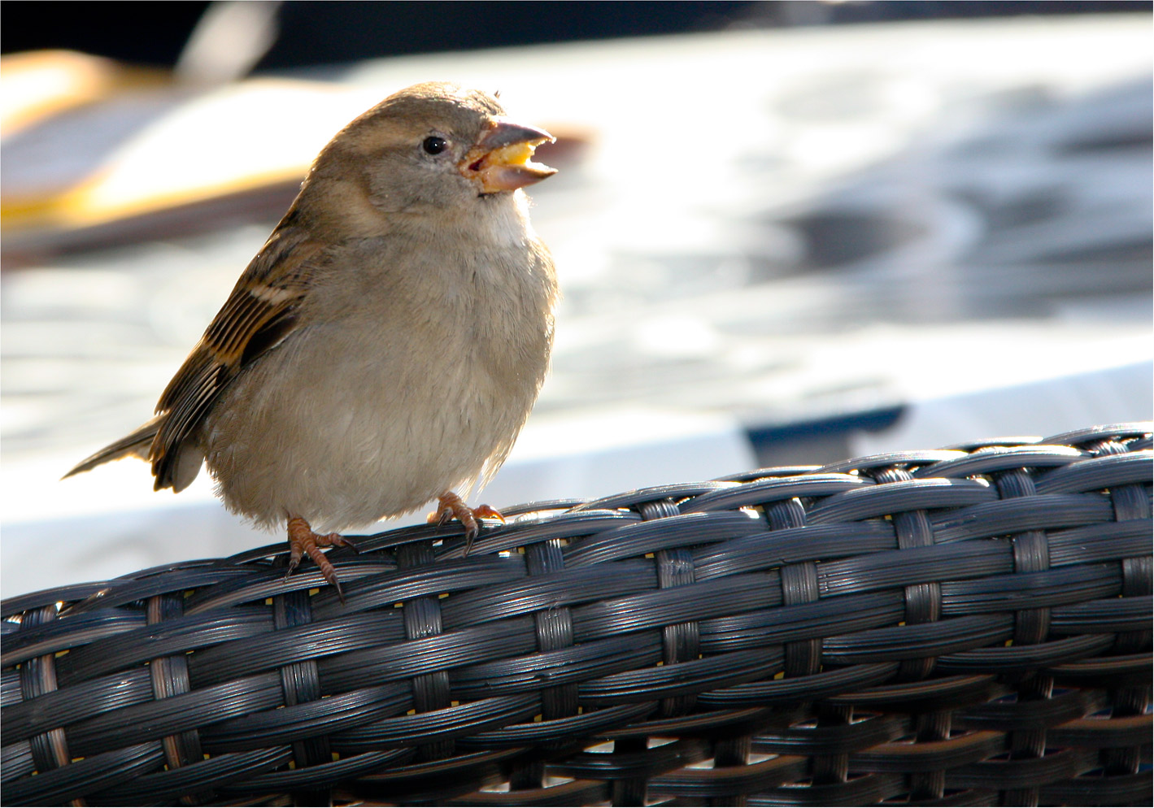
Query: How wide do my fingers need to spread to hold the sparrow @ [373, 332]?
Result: 5.4 cm
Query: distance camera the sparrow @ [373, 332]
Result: 29.5 cm
